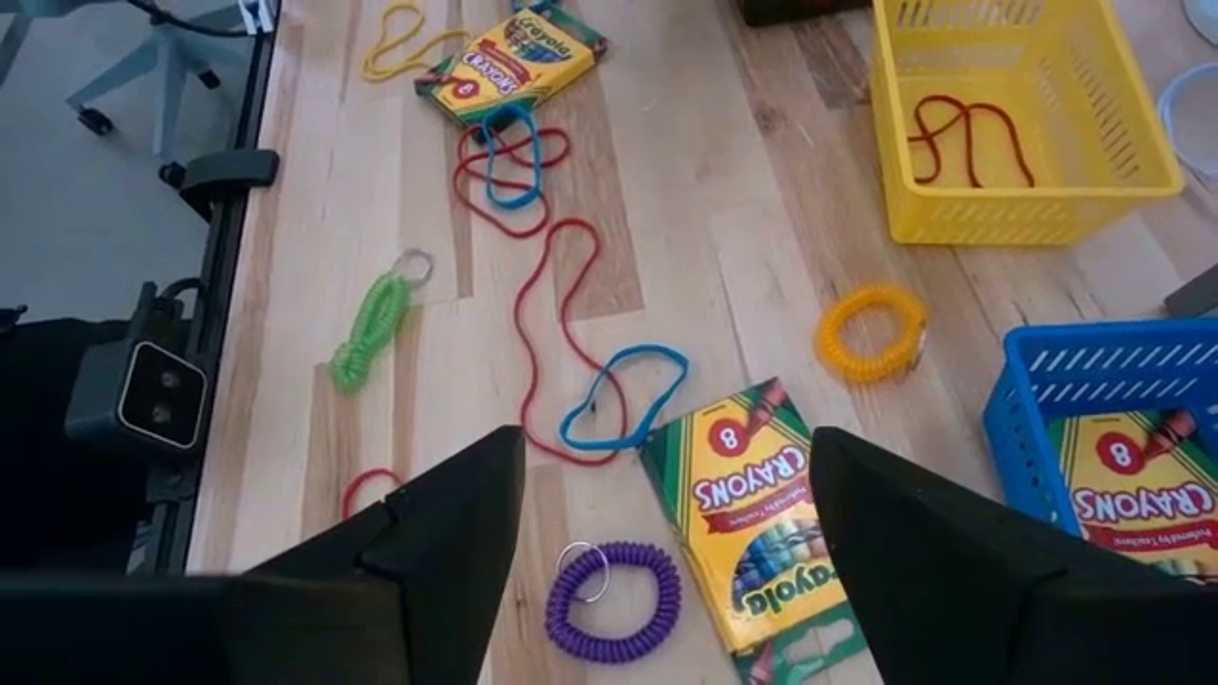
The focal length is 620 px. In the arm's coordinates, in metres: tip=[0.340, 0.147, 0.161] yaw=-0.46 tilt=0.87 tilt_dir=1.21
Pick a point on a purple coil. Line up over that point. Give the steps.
Purple coil: pixel (613, 600)
Spot straight below the gripper: (679, 584)
Error right in the picture ≈ -0.028 m
Error up in the picture ≈ -0.005 m
Picture right, in the arm's axes = (cos(yaw), sin(yaw)) = (cos(-0.46), sin(-0.46)) = (0.896, -0.444)
Picture up, in the arm's axes = (-sin(yaw), cos(yaw)) = (0.444, 0.896)
Move = error right · picture right + error up · picture up = -0.028 · (0.896, -0.444) + (-0.005) · (0.444, 0.896) = (-0.027, 0.008) m
New position = tip + move = (0.340, 0.147) + (-0.027, 0.008) = (0.313, 0.155) m
Length of the move = √((-0.027)² + 0.008²) = 0.028 m
Lined up before moving (within 0.02 m)? 0.028 ≥ 0.02, so no
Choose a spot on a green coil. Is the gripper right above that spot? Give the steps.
Green coil: pixel (372, 330)
Spot straight below the gripper: (679, 584)
Error right in the picture ≈ -0.156 m
Error up in the picture ≈ 0.129 m
Picture right, in the arm's axes = (cos(yaw), sin(yaw)) = (cos(-0.46), sin(-0.46)) = (0.896, -0.444)
Picture up, in the arm's axes = (-sin(yaw), cos(yaw)) = (0.444, 0.896)
Move = error right · picture right + error up · picture up = -0.156 · (0.896, -0.444) + 0.129 · (0.444, 0.896) = (-0.083, 0.185) m
New position = tip + move = (0.340, 0.147) + (-0.083, 0.185) = (0.257, 0.332) m
Length of the move = √((-0.083)² + 0.185²) = 0.203 m
Lined up (within 0.02 m)? 0.203 ≥ 0.02, so no
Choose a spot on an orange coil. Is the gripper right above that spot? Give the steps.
Orange coil: pixel (874, 332)
Spot straight below the gripper: (679, 584)
Error right in the picture ≈ 0.102 m
Error up in the picture ≈ 0.118 m
Picture right, in the arm's axes = (cos(yaw), sin(yaw)) = (cos(-0.46), sin(-0.46)) = (0.896, -0.444)
Picture up, in the arm's axes = (-sin(yaw), cos(yaw)) = (0.444, 0.896)
Move = error right · picture right + error up · picture up = 0.102 · (0.896, -0.444) + 0.118 · (0.444, 0.896) = (0.144, 0.060) m
New position = tip + move = (0.340, 0.147) + (0.144, 0.060) = (0.484, 0.207) m
Length of the move = √(0.144² + 0.060²) = 0.156 m
Lined up (within 0.02 m)? 0.156 ≥ 0.02, so no
